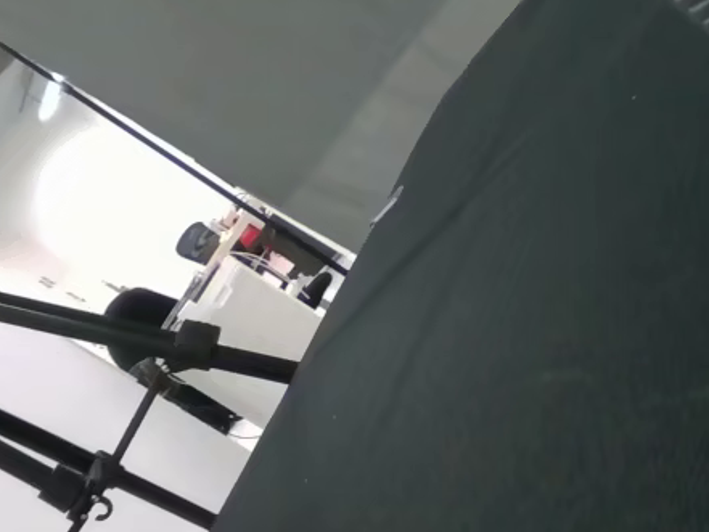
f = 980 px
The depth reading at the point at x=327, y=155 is 2165 millimeters.
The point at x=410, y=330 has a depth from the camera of 482 millimeters.
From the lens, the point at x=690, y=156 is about 301 millimeters away.
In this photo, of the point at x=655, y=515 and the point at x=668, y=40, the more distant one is the point at x=668, y=40.
